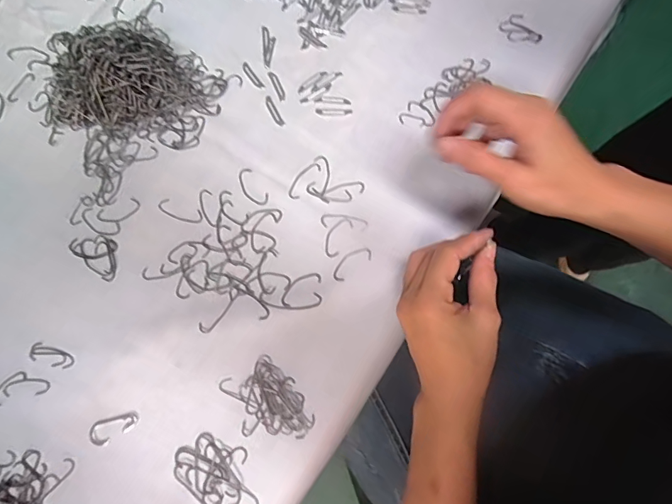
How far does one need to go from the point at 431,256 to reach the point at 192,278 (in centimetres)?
20.3

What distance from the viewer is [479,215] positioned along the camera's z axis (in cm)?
37.5

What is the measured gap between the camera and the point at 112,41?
372 millimetres

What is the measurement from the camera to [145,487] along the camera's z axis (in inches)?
12.96

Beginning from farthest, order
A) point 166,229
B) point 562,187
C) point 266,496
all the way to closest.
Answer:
point 166,229 > point 266,496 > point 562,187

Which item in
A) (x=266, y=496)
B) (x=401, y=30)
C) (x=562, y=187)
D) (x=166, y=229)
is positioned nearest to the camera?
(x=562, y=187)

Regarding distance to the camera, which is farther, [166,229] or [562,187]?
[166,229]

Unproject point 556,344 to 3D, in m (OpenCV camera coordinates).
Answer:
(0.219, 0.093, 0.427)

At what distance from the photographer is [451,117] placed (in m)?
0.288

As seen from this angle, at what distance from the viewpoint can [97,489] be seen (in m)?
0.330

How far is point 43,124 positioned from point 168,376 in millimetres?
265

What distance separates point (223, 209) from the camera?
384 mm

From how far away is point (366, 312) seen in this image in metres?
0.356

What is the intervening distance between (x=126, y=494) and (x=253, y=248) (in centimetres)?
21.5

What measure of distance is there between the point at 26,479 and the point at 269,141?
33.8 centimetres

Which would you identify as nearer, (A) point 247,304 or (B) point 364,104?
(A) point 247,304

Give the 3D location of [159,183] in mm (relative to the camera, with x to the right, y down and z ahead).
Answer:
(-161, -62, 389)

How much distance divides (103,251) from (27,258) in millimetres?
66

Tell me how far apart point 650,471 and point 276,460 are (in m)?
0.320

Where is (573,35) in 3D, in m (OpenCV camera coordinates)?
(0.236, -0.215, 0.425)

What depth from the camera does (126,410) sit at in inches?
13.42

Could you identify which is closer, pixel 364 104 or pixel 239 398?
pixel 239 398

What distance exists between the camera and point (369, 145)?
396 mm
